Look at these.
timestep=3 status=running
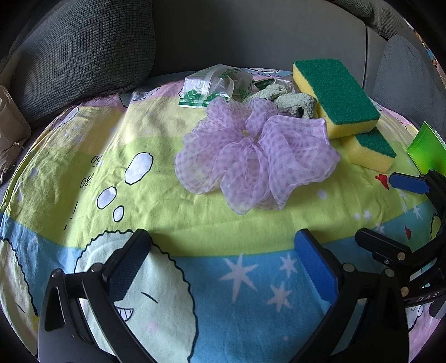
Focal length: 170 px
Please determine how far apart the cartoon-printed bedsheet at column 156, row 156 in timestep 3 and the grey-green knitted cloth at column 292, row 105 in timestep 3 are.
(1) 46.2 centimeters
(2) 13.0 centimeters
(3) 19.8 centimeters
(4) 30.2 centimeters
2
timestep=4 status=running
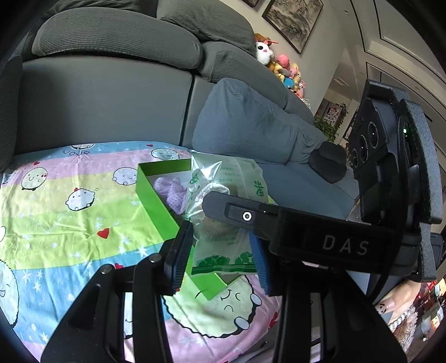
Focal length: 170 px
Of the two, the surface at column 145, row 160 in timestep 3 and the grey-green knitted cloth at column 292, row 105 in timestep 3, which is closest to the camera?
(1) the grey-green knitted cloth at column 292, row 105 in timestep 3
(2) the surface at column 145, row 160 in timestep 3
1
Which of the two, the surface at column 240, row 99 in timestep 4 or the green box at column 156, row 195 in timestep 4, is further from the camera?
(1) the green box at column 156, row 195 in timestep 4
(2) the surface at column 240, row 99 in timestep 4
2
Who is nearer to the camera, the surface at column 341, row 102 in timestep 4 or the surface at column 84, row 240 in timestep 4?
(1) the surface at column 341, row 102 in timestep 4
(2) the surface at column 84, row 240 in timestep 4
2
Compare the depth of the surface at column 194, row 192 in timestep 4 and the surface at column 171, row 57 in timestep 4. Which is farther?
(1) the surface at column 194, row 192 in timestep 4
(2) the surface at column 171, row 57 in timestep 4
2
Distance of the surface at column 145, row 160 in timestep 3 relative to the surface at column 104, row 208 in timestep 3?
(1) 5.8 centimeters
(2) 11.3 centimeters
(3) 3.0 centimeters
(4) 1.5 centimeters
1
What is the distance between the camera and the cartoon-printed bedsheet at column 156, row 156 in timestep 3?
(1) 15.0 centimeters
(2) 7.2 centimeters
1
